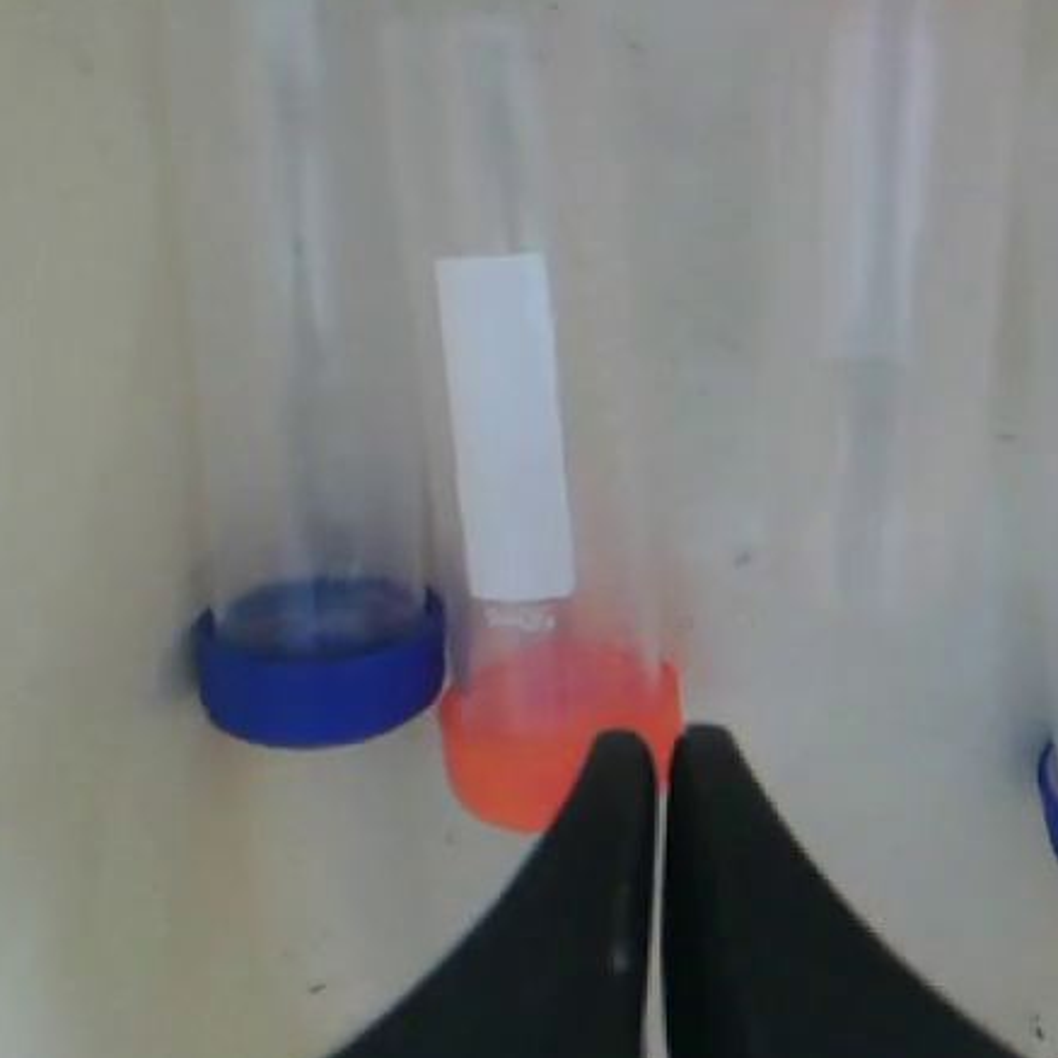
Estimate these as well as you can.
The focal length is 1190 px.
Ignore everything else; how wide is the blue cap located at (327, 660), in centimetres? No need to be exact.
3
